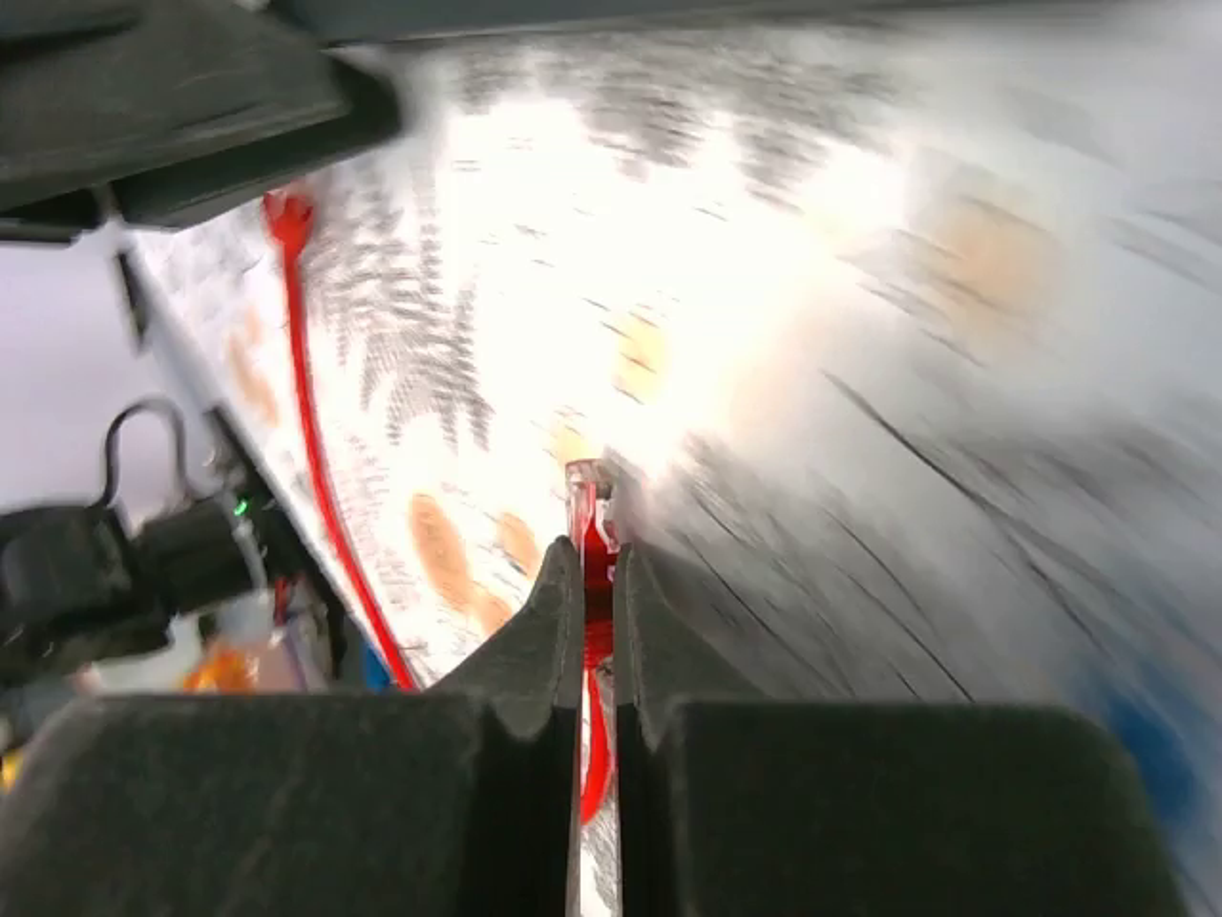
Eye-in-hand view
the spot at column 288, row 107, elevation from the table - 3.3 centimetres
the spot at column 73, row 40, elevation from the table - 6.1 centimetres
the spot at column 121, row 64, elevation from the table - 5.6 centimetres
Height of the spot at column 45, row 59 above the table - 6.6 centimetres
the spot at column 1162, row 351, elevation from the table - 0.0 centimetres
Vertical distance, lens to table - 8.5 centimetres
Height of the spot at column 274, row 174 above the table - 2.7 centimetres
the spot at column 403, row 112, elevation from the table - 0.0 centimetres
